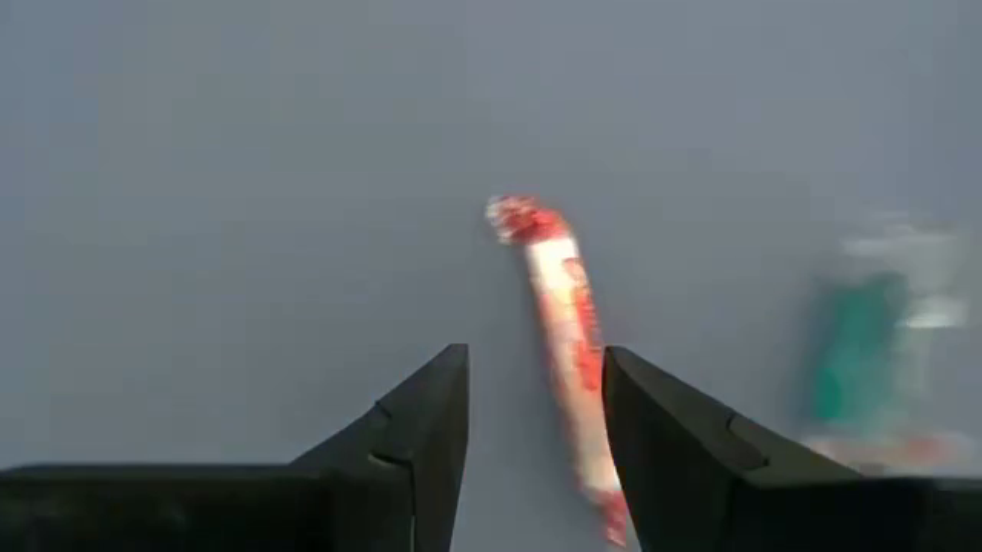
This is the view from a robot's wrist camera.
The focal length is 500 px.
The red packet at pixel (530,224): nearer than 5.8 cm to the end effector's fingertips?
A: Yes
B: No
A

